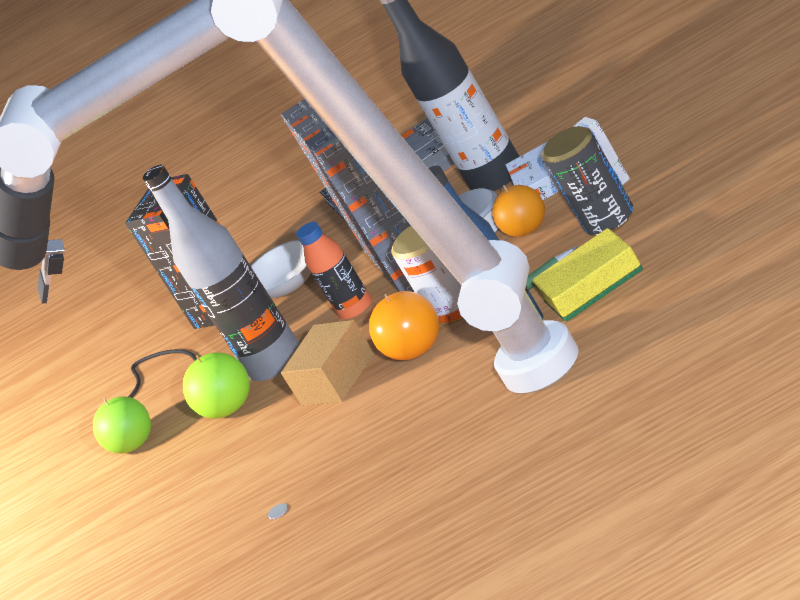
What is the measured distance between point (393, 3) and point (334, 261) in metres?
0.325

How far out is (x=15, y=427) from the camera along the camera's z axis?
4.499m

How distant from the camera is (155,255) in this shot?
4.408m

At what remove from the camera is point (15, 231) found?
12.792ft

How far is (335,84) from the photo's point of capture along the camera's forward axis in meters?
3.768

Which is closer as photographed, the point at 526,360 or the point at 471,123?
the point at 526,360

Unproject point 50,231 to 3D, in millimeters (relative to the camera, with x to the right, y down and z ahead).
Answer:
(-495, -97, 4928)

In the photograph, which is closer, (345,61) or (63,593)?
(63,593)

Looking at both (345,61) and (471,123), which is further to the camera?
(345,61)

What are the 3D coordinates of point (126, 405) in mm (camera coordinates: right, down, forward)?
(-335, 129, 4265)

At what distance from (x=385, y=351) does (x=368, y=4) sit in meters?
1.027

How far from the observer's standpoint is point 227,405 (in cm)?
421.1

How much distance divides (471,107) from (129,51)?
2.222ft

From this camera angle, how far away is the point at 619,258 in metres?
4.023

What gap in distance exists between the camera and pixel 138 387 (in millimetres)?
4415

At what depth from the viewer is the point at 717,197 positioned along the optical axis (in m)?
4.089

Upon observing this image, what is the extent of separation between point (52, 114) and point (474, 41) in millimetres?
1081
